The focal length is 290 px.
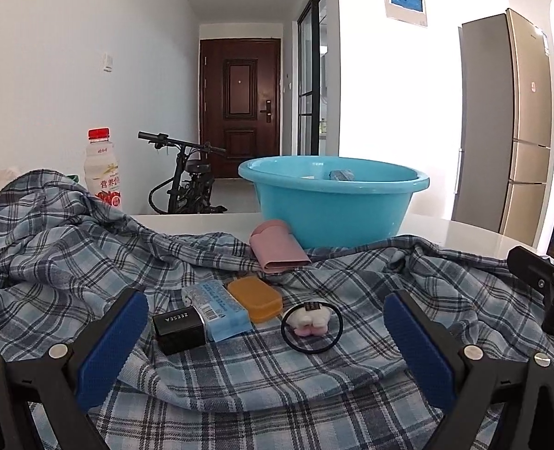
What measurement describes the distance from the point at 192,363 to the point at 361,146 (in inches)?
63.95

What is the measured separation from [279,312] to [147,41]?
206.3cm

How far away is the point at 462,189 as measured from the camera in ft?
5.600

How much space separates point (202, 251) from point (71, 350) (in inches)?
11.89

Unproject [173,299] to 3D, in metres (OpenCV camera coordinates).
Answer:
(-0.114, 0.085, 0.295)

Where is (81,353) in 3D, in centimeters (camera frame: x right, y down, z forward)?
(-5.5, 3.8, 6.1)

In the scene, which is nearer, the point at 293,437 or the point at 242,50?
the point at 293,437

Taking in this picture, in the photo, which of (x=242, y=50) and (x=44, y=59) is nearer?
(x=44, y=59)

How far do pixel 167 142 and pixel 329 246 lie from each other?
117.6 cm

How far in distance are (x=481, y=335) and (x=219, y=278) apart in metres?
0.309

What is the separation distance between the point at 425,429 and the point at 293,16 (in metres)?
3.767

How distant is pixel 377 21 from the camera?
132.7cm

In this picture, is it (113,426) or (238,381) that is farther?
(238,381)

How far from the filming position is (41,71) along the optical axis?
1.983ft

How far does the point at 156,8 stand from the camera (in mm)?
1571

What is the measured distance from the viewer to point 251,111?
3.964 metres

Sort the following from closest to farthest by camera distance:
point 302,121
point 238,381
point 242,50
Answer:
point 238,381
point 302,121
point 242,50

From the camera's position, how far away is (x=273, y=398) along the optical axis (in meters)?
0.167

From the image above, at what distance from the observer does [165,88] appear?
212.8 centimetres

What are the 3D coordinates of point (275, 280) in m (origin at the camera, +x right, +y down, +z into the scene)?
(-0.002, 0.065, 0.329)

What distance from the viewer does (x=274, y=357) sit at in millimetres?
226

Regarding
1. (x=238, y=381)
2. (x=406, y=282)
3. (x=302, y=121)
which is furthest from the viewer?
(x=302, y=121)

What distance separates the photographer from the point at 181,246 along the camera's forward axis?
0.362 m
